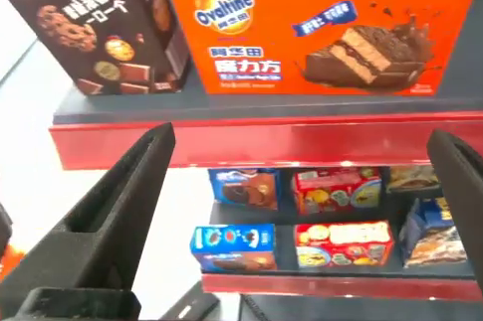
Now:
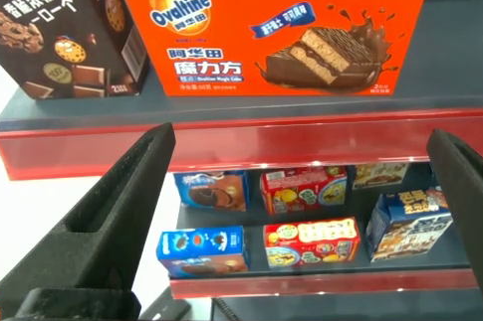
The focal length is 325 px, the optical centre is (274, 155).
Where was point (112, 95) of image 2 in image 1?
[155, 92]
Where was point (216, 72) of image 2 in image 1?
[255, 70]
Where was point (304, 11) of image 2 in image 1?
[346, 9]
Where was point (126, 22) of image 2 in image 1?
[172, 22]
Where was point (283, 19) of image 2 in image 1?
[324, 17]
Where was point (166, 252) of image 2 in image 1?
[199, 247]
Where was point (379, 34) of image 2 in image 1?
[424, 32]
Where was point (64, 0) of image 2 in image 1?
[116, 2]
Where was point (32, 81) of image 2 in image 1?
[84, 78]
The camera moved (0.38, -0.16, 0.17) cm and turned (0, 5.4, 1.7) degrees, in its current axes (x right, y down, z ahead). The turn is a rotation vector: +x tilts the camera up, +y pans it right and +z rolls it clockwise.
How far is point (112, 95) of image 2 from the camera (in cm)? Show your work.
In image 1: (155, 92)
Lens distortion: small
Without the rotation = (155, 92) rotated by (0, -5.4, -1.7) degrees = (117, 94)
Parallax in x = 117 - 112 = 5 px, too small to triangulate
Depth ~ 24.0 cm
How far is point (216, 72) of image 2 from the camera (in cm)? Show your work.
In image 1: (255, 70)
Lens distortion: small
Without the rotation = (255, 70) rotated by (0, -5.4, -1.7) degrees = (221, 70)
Parallax in x = 221 - 216 = 5 px, too small to triangulate
Depth ~ 21.8 cm
